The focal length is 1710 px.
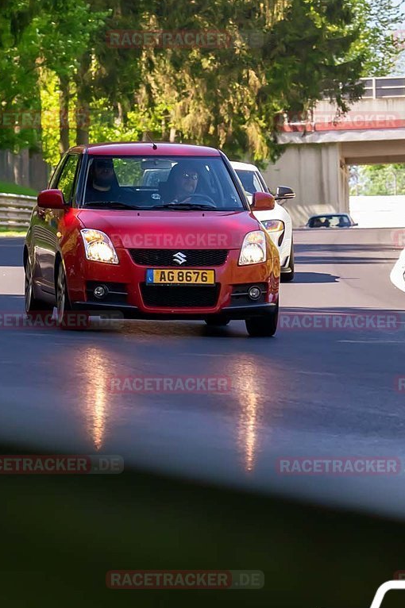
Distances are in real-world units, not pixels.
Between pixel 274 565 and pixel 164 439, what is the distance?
9.87 feet

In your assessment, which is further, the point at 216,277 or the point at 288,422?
the point at 216,277

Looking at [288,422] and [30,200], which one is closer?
[288,422]

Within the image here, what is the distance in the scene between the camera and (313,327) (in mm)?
16683

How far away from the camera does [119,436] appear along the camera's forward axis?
9.13 metres

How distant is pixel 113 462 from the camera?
26.9ft

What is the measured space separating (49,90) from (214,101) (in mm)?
18736

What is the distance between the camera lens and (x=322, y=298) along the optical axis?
68.9 ft

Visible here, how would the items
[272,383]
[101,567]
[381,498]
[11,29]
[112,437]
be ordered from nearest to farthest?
[101,567], [381,498], [112,437], [272,383], [11,29]

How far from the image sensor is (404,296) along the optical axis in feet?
71.5

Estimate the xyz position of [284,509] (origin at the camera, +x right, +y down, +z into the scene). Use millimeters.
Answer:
(345, 864, 7211)

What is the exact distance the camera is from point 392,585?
5.75 metres

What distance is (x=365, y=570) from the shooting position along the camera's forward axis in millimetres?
6063

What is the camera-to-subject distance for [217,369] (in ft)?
41.3

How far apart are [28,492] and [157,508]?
2.30ft

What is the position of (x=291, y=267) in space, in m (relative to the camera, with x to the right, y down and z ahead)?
(1.28, -0.53, 24.56)

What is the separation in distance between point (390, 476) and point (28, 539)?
219 centimetres

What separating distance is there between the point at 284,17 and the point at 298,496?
61593 millimetres

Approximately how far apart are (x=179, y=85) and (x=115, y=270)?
1861 inches

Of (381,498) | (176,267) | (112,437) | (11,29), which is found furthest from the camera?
(11,29)

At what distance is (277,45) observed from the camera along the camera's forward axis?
6847 centimetres

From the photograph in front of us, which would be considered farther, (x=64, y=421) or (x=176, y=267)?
(x=176, y=267)

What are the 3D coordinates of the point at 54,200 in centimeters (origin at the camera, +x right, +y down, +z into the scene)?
(-136, -95, 1569)
